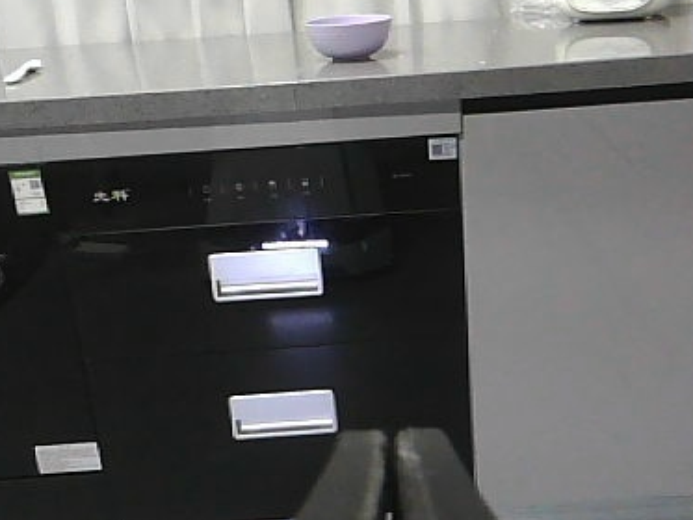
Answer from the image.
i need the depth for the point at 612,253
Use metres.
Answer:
1.34 metres
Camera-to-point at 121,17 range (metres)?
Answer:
1.83 metres
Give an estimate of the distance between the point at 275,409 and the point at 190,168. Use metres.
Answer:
0.41 metres
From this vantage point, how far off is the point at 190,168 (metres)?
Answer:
1.30 metres
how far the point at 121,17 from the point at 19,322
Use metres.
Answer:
0.71 metres
